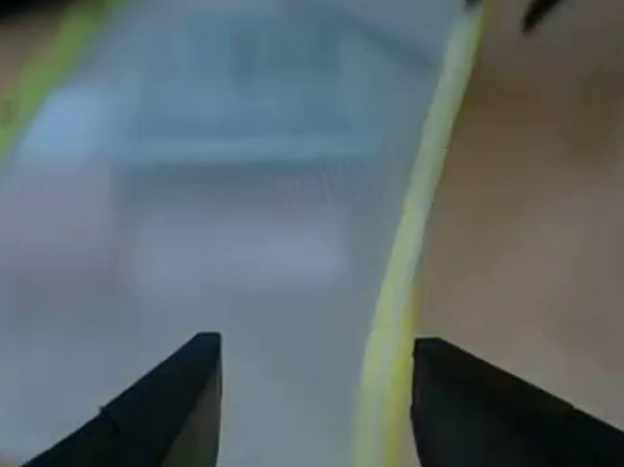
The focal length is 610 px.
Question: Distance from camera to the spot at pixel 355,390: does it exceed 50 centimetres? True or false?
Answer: false

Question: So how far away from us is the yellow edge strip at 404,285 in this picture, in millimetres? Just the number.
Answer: 284

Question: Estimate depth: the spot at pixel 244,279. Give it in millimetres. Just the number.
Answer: 278

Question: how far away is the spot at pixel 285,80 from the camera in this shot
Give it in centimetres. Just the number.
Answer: 35.6

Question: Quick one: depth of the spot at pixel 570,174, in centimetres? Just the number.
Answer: 33.0

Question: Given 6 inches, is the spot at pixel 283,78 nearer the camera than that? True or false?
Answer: false

